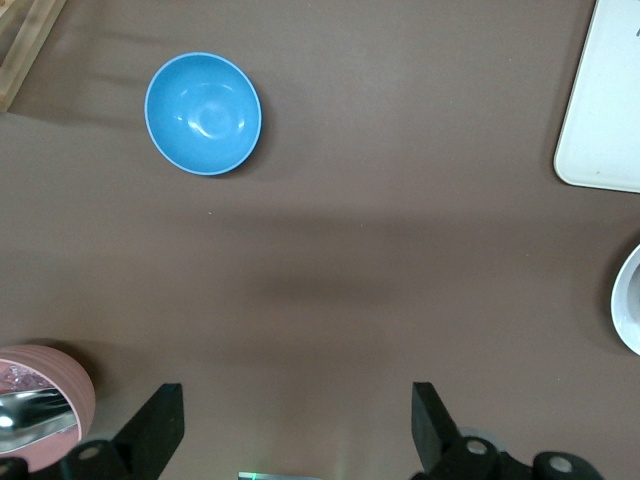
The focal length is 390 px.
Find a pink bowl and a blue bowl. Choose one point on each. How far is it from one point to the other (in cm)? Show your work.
Pink bowl: pixel (54, 365), depth ≈ 51.2 cm
Blue bowl: pixel (203, 114), depth ≈ 47.7 cm
Offset across the image ≈ 38.5 cm
Depth offset = 51.2 - 47.7 = 3.5 cm
Total distance = sqrt(offset across the image^2 + depth offset^2) = sqrt(38.5^2 + 3.5^2) = 38.7 cm
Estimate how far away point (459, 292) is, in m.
0.546
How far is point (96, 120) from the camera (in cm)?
49.1
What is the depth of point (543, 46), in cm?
46.1
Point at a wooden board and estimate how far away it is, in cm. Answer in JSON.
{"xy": [34, 30], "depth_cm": 45.3}
